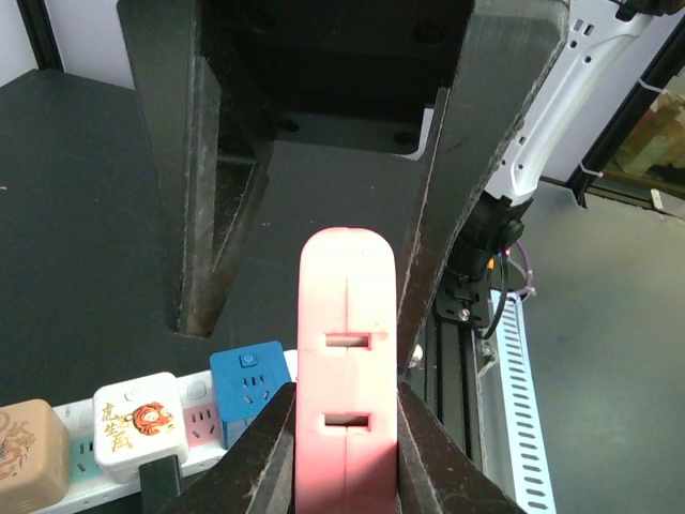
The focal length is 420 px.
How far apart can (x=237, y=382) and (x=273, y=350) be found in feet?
0.130

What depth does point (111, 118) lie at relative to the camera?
67.2cm

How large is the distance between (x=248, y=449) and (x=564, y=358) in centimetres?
54.9

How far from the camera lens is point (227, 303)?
0.477m

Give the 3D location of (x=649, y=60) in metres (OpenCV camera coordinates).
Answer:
(0.475, -0.310, 0.645)

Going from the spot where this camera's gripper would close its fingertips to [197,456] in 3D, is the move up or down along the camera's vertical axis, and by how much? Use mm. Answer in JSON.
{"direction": "down", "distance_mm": 126}

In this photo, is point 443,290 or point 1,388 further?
point 443,290

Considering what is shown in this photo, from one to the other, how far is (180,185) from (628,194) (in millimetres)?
965

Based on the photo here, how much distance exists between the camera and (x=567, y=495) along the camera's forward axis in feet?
1.330

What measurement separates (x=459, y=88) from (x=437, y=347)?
17.59 inches

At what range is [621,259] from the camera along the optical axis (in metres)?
0.684

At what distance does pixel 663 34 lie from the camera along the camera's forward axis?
618 mm

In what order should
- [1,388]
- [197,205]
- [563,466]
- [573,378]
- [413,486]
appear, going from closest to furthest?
1. [413,486]
2. [197,205]
3. [1,388]
4. [563,466]
5. [573,378]

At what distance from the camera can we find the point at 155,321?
1.455ft

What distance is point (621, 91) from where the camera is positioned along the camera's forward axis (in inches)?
26.89

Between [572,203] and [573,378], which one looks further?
[572,203]

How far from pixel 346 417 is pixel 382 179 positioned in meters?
0.663

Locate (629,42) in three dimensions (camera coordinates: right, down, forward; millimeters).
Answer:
(240, -182, 348)

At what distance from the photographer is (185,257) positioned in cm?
9.3

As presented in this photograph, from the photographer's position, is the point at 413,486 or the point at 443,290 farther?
the point at 443,290

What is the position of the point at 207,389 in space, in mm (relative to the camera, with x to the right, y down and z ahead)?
(-123, 116, 376)

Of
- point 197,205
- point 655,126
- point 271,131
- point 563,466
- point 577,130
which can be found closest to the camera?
point 197,205

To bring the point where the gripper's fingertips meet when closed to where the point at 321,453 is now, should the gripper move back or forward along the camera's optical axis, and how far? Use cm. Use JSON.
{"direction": "back", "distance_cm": 3.0}

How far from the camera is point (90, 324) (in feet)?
1.398

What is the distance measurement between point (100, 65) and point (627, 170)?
284.5 cm

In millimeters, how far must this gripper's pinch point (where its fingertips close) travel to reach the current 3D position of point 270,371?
253

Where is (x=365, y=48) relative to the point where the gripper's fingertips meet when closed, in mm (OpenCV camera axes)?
(5, -85, 6)
